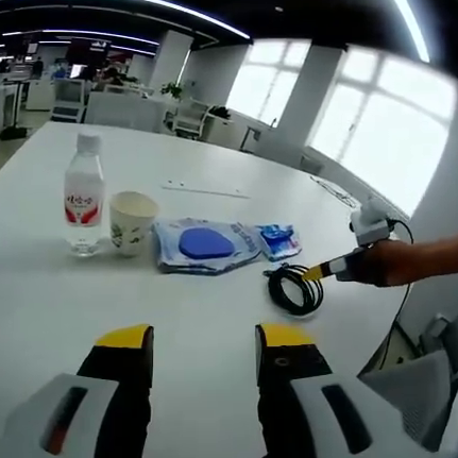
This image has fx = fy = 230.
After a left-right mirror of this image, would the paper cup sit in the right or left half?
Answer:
right
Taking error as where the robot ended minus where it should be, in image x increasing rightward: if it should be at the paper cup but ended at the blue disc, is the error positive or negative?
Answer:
positive
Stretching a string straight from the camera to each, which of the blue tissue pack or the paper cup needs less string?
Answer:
the paper cup
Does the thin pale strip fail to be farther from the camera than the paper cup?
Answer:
no
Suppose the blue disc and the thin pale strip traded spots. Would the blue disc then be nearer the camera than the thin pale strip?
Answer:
no
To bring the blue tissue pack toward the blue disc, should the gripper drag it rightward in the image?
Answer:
no
